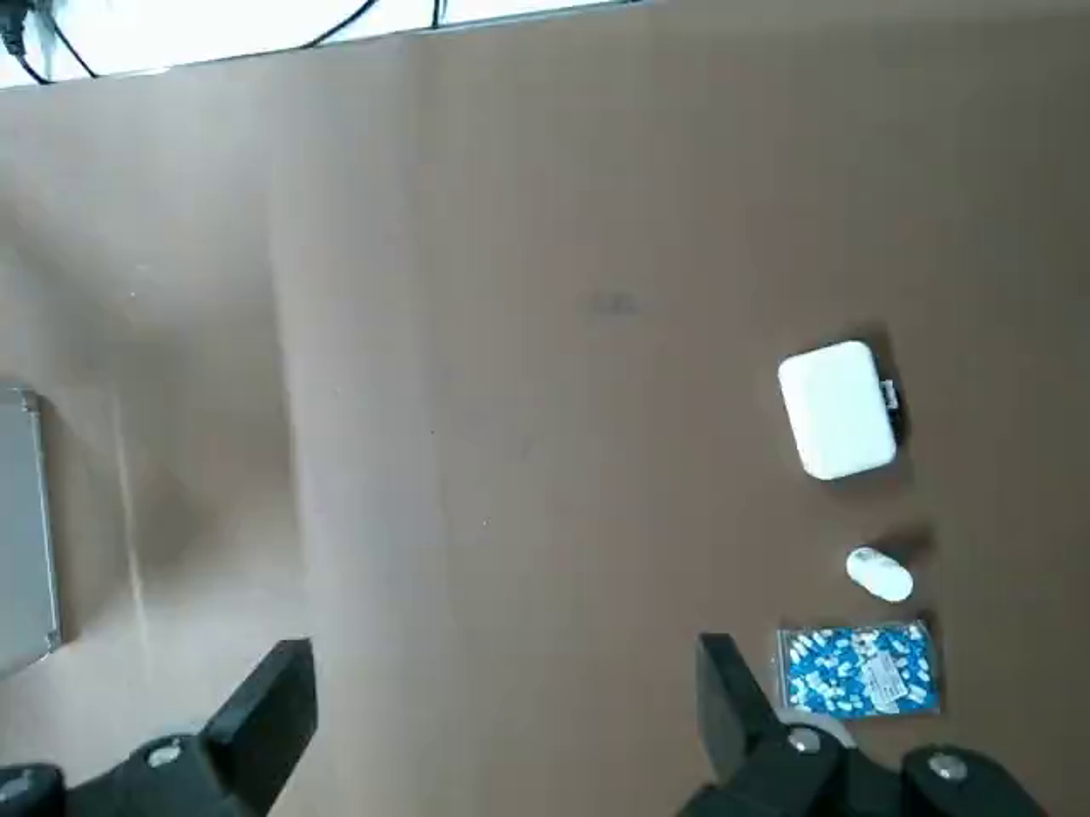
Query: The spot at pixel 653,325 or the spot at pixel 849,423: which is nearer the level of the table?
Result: The spot at pixel 653,325.
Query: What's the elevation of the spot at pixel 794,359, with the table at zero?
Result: Approx. 0.019 metres.
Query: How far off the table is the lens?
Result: Approx. 0.591 metres.
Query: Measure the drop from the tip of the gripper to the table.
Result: Approx. 0.437 metres.
